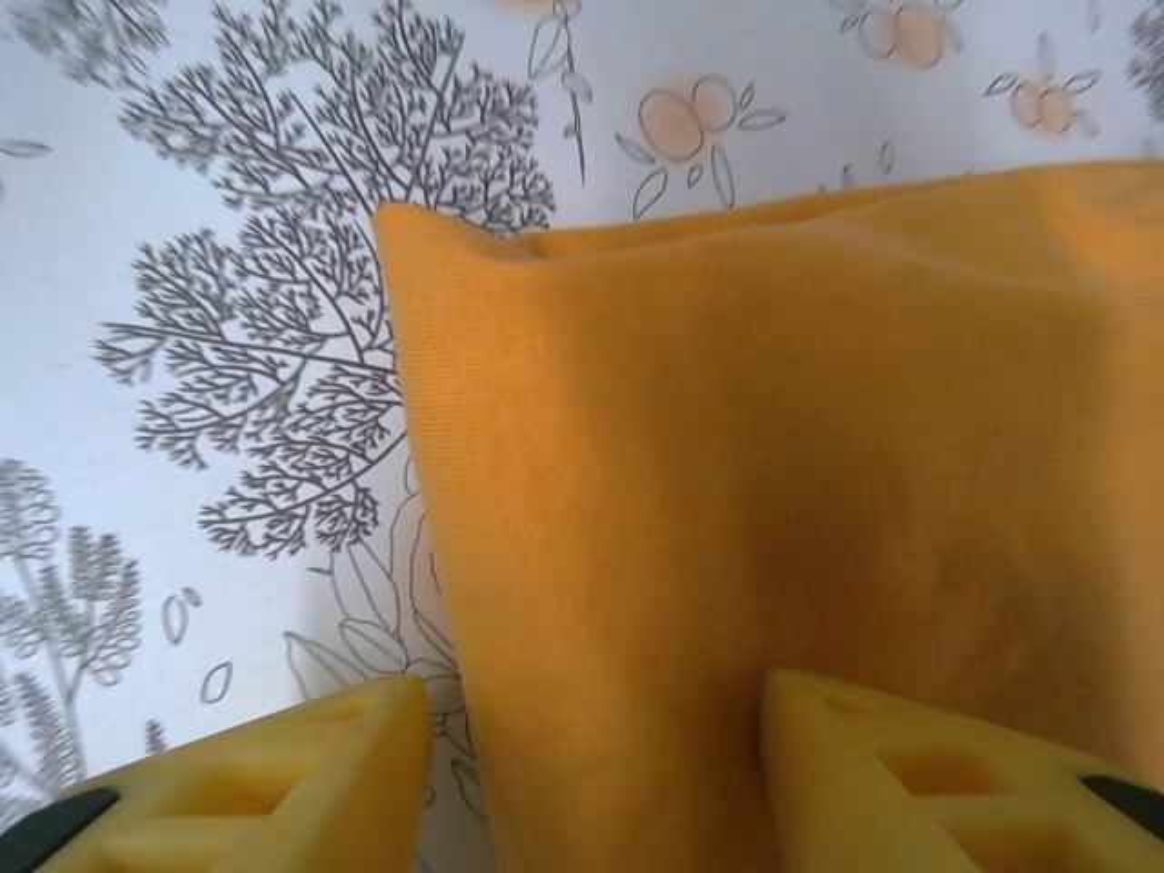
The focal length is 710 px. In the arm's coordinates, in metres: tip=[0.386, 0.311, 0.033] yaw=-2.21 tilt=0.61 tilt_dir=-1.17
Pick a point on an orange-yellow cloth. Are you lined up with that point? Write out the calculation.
Orange-yellow cloth: pixel (839, 435)
Where the gripper would land if lowered vertically: (596, 706)
Offset right in the image ≈ 0.035 m
Offset up in the image ≈ 0.035 m
Image right, in the arm's axes = (cos(yaw), sin(yaw)) = (cos(-2.21), sin(-2.21)) = (-0.597, -0.803)
Image up, in the arm's axes = (-sin(yaw), cos(yaw)) = (0.803, -0.597)
Move = offset right · image right + offset up · image up = 0.035 · (-0.597, -0.803) + 0.035 · (0.803, -0.597) = (0.007, -0.049) m
New position = tip + move = (0.386, 0.311) + (0.007, -0.049) = (0.393, 0.262) m
Distance to move = √(0.007² + (-0.049)²) = 0.049 m
Lined up (within 0.02 m)? 0.049 ≥ 0.02, so no
